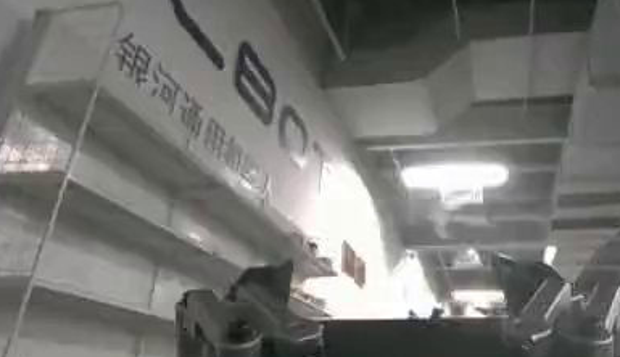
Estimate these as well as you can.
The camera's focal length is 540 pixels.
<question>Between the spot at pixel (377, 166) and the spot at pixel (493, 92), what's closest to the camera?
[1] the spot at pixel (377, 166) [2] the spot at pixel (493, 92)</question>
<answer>[2]</answer>
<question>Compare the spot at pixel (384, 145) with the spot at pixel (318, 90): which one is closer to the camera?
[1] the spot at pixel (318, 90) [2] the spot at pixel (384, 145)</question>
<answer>[1]</answer>
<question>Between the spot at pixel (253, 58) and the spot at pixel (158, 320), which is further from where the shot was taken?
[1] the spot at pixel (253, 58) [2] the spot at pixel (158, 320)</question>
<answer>[1]</answer>
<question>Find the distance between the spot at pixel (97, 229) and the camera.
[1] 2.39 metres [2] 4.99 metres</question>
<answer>[1]</answer>
